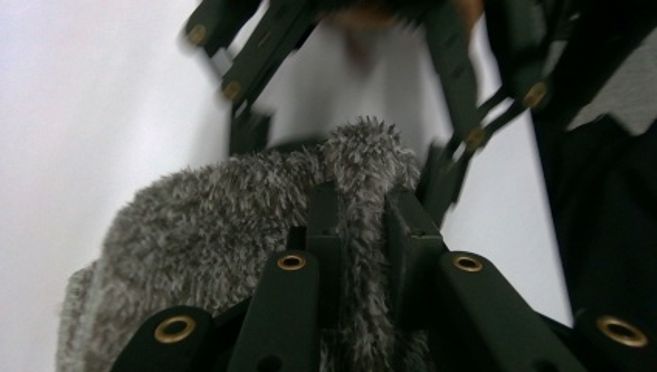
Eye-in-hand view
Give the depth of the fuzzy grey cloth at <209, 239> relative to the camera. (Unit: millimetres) 91 mm
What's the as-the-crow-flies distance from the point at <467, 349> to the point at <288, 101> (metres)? 0.153 m
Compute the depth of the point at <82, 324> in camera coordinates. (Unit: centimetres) 9.1 cm
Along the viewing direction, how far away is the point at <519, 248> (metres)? 0.152 m
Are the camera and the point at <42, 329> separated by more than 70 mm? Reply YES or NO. YES
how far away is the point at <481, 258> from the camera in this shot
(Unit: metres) 0.070 m
